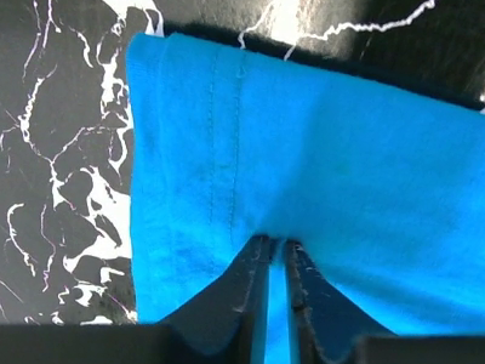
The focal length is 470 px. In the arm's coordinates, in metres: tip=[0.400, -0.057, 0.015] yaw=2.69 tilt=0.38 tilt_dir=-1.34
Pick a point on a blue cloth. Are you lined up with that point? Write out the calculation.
Blue cloth: at (457, 221)
Where the gripper would land: (277, 253)
Offset right in the picture ≈ 0.050 m
Offset up in the picture ≈ 0.023 m
Picture right, in the arm's axes = (cos(yaw), sin(yaw)) = (cos(2.69), sin(2.69)) = (-0.900, 0.436)
Picture up, in the arm's axes = (-sin(yaw), cos(yaw)) = (-0.436, -0.900)
Move = offset right × picture right + offset up × picture up = 0.050 × (-0.900, 0.436) + 0.023 × (-0.436, -0.900) = (-0.055, 0.001) m
New position = tip + move = (0.400, -0.057) + (-0.055, 0.001) = (0.345, -0.056) m
Distance to move = √((-0.055)² + 0.001²) = 0.055 m
Lined up (within 0.02 m)? 0.055 ≥ 0.02, so no
